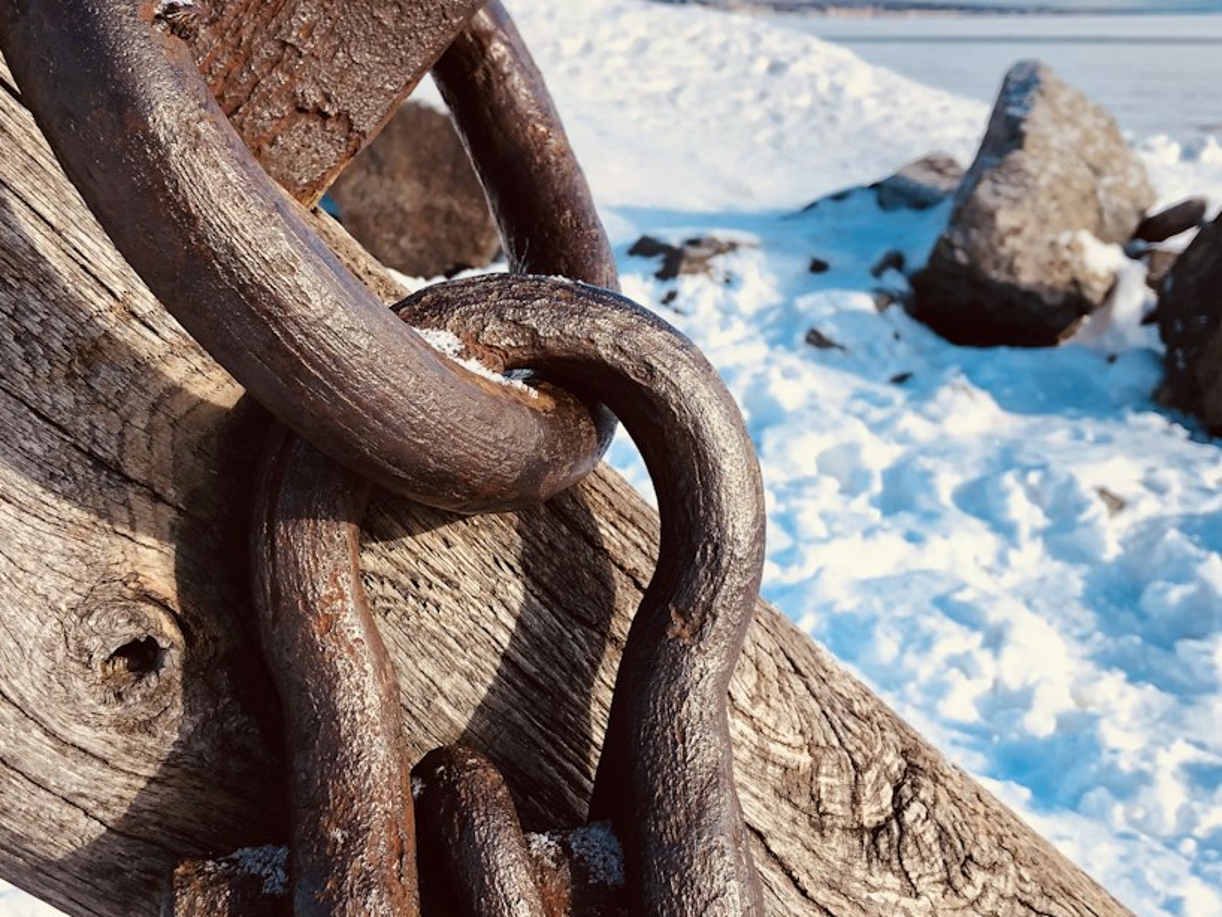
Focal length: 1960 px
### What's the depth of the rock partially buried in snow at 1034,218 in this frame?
4.93 metres

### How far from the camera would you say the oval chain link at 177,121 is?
0.62 metres

